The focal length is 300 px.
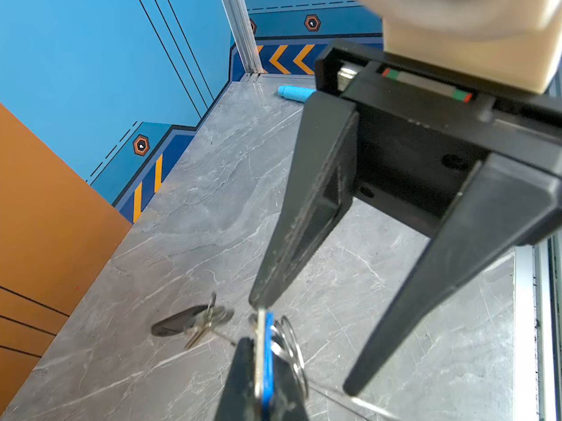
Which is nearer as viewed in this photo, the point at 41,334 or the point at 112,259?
the point at 41,334

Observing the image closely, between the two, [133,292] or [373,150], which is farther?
[133,292]

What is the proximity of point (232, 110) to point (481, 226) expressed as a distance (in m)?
0.796

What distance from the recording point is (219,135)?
0.769 m

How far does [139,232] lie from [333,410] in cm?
49.2

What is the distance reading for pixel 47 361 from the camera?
54.3 centimetres

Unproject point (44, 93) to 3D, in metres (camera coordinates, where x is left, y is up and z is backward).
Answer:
(0.390, 0.181, -0.452)

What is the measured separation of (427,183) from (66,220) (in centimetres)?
61.4

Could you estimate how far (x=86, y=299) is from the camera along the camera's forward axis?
0.594 m

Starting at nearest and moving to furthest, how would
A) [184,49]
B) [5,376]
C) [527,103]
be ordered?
[527,103]
[5,376]
[184,49]

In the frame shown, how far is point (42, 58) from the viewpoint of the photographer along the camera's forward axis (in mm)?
436

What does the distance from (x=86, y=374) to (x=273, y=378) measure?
1.954 feet

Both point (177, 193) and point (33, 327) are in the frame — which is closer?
point (33, 327)

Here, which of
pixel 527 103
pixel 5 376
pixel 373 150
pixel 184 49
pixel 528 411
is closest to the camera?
pixel 527 103

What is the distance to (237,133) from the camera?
757 mm

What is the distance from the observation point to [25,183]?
457 mm

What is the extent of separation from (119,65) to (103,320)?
46.6 centimetres

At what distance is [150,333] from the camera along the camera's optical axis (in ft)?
1.740

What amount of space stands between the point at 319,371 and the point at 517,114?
429mm

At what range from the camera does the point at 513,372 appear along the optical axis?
413mm

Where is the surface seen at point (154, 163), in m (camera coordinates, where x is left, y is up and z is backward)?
(0.307, 0.107, -0.690)

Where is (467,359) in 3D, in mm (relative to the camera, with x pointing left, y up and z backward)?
(-243, -180, -428)

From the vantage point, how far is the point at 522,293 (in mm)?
461
